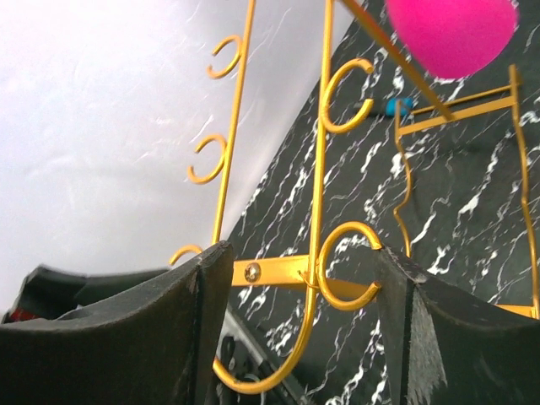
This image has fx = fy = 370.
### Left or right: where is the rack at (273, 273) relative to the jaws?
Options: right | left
left

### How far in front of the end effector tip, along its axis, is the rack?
7 mm

